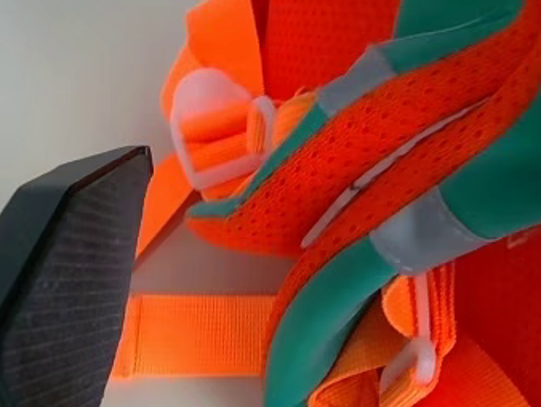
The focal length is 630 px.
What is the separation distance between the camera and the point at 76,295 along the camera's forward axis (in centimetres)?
7.6

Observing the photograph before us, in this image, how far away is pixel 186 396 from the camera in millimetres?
198

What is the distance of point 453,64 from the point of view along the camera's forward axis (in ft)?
0.35

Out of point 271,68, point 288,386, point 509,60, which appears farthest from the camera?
point 271,68

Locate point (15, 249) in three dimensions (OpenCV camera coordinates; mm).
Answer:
(-27, 5, 69)

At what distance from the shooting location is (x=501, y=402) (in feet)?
0.42

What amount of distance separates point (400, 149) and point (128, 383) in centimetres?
12.0

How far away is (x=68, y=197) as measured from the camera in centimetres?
7.4

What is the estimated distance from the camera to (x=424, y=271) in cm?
11.4

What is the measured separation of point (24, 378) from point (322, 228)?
0.07 m

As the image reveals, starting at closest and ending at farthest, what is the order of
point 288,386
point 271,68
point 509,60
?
point 509,60, point 288,386, point 271,68

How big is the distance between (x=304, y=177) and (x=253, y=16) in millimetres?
89

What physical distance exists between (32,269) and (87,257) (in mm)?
12

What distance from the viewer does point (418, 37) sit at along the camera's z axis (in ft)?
0.38

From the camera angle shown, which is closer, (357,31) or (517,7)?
(517,7)

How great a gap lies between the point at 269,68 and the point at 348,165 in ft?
0.28

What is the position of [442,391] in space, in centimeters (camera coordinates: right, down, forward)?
(3.6, 3.9, 13.3)

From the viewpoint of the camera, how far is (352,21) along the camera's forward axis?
0.17 meters

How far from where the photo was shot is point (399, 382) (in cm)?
12.4

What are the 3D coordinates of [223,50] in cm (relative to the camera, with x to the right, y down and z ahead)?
(-1.5, -5.0, 20.5)

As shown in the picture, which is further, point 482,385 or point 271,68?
point 271,68

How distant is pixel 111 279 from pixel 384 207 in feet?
0.16

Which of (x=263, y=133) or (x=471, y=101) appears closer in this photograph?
(x=471, y=101)
